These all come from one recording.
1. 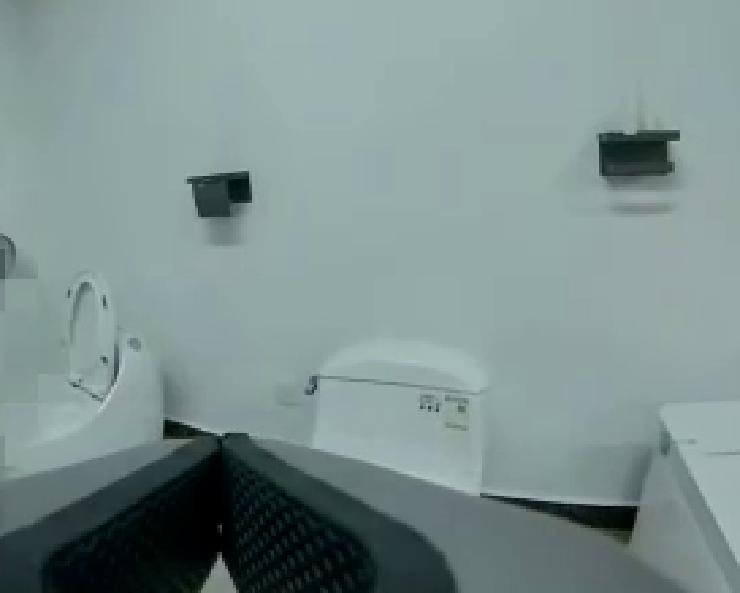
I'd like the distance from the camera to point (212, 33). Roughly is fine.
106 cm
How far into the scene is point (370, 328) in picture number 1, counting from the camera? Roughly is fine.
124 cm
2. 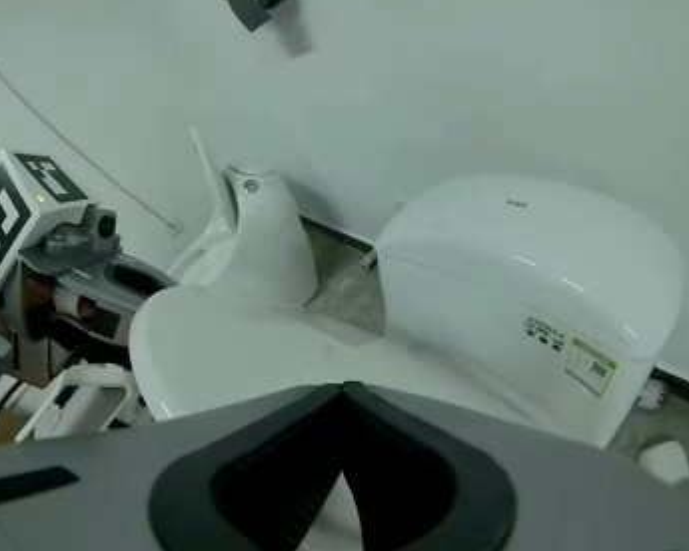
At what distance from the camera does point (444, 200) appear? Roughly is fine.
38 cm
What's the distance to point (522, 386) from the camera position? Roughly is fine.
37 cm
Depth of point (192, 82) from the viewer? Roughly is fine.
128 cm
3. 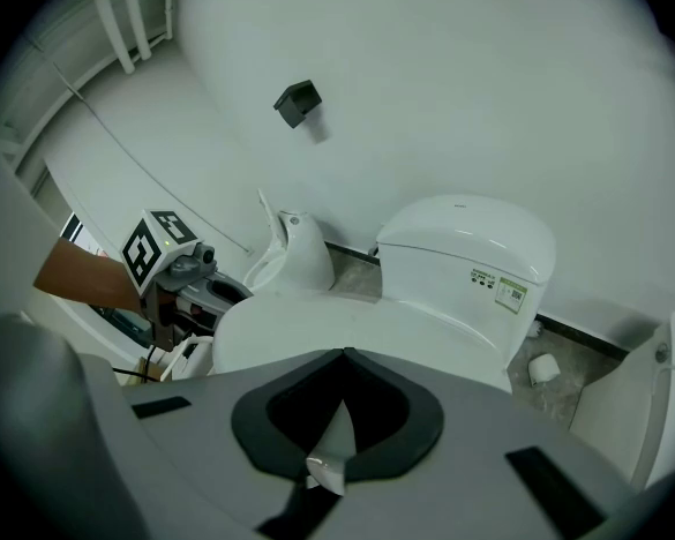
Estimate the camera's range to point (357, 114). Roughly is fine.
47 cm
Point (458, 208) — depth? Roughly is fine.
28 cm
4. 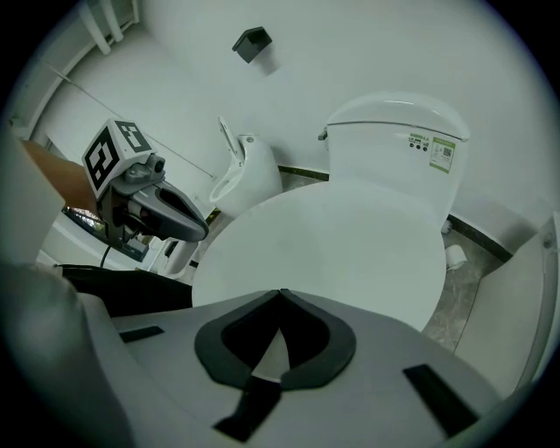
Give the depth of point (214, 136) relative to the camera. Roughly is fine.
125 cm
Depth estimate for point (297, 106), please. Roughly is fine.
62 cm
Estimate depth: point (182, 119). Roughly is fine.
97 cm
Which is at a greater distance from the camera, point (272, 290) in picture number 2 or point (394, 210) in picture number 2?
point (272, 290) in picture number 2
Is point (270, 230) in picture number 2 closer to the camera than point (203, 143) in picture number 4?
yes
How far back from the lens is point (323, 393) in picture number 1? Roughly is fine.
97 cm
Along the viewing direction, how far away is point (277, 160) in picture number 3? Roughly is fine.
107 cm
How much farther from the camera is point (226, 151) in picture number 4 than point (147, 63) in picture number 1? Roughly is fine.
27 cm
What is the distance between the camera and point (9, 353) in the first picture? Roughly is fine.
135 cm
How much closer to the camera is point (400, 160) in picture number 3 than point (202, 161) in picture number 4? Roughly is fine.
81 cm
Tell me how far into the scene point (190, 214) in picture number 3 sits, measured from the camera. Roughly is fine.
121 cm
